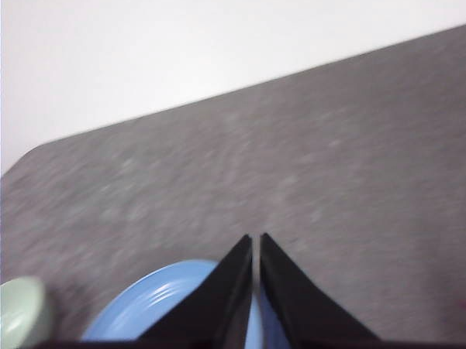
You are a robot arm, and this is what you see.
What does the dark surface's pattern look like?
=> It is dark grey-brown with blurry, lighter streaks and mottling.
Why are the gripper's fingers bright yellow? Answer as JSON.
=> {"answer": "They aren't yellow; the gripper's fingers are black."}
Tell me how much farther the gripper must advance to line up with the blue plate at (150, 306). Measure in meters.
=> 0.195
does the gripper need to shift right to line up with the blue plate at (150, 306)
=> no
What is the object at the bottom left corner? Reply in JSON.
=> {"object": "pale green rounded item, partly out of view"}
